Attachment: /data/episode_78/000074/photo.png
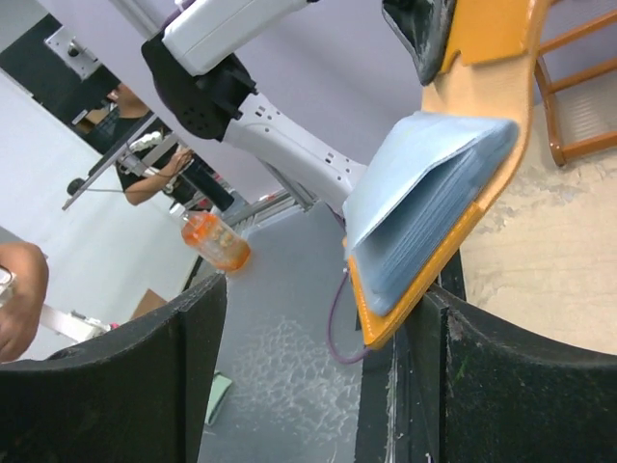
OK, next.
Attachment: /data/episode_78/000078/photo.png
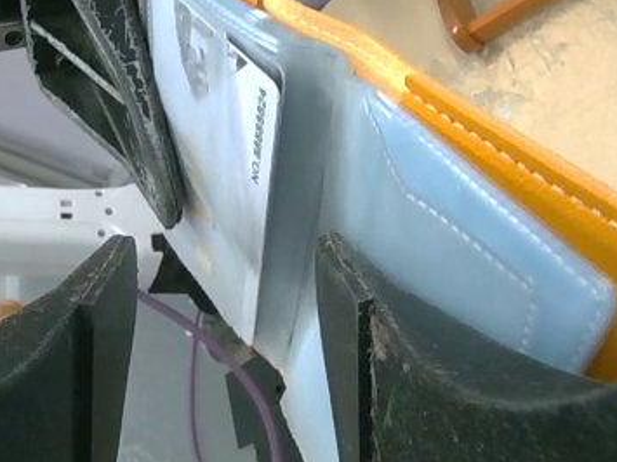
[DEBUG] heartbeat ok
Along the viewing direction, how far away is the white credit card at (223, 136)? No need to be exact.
152 mm

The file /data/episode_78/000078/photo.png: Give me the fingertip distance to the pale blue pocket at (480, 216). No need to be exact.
65 mm

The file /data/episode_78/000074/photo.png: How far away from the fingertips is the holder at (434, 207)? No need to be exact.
56 mm

